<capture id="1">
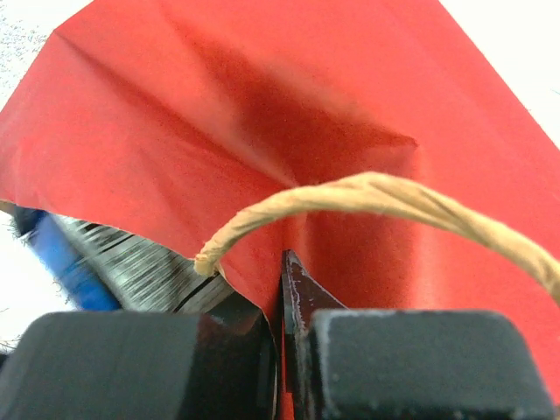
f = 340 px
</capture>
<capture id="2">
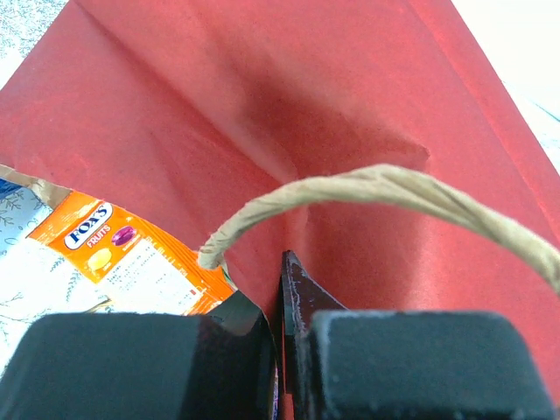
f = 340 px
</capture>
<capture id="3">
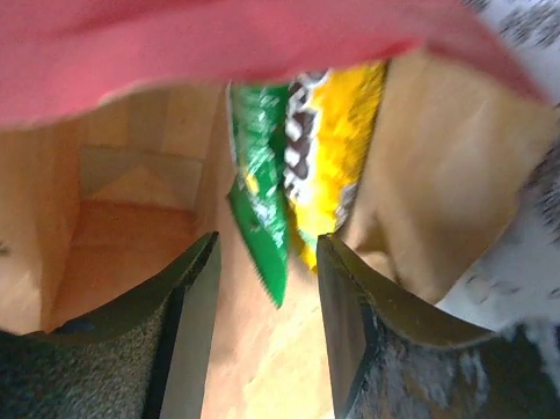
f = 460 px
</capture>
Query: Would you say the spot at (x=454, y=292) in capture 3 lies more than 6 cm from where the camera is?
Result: Yes
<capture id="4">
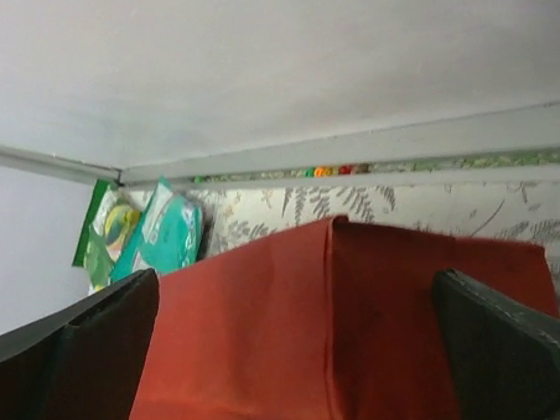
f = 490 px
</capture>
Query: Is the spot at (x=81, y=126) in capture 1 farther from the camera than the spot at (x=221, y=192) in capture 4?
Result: No
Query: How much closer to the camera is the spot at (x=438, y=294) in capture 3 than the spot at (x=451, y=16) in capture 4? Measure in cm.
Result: 3.3 cm
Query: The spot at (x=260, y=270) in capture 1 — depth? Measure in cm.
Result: Roughly 11.2 cm
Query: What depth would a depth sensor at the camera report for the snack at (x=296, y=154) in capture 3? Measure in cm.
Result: Roughly 17.2 cm
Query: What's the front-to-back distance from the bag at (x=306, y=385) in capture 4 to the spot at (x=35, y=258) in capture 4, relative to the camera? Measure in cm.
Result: Roughly 65.5 cm
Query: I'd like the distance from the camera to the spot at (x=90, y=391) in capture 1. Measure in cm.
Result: Roughly 2.9 cm
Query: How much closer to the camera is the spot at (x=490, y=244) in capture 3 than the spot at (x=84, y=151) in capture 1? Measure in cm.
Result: 2.2 cm
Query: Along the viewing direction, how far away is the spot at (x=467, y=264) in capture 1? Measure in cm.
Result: Roughly 20.8 cm
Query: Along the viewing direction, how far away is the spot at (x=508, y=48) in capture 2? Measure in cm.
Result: Roughly 33.7 cm
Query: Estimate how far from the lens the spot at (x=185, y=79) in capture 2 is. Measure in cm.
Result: Roughly 17.3 cm
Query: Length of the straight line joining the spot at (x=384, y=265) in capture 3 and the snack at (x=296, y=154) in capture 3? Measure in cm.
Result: Roughly 5.2 cm
